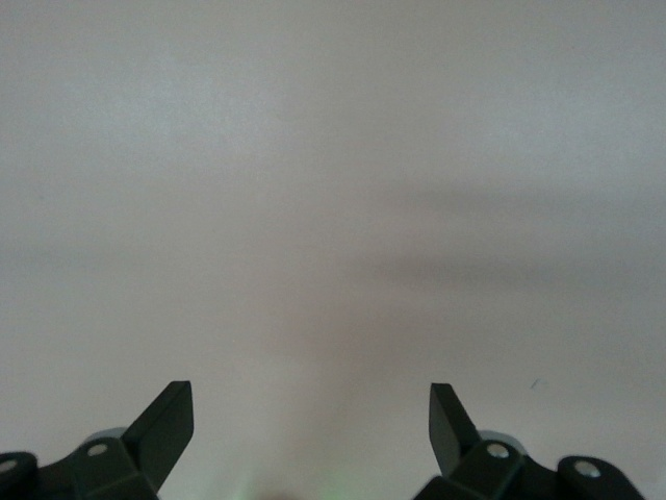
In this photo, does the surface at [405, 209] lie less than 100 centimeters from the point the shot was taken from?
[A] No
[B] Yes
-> [B]
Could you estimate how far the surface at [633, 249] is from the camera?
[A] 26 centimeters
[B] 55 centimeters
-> [B]
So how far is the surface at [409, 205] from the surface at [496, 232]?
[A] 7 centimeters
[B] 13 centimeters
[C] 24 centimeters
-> [B]
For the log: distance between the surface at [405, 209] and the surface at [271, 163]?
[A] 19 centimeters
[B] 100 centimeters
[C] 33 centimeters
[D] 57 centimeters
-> [A]
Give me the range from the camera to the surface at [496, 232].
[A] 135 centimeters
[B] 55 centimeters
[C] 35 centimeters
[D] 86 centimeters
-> [B]
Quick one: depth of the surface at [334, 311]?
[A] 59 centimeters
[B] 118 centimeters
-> [A]
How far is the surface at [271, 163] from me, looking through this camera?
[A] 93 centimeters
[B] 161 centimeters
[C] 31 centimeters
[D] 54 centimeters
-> [D]
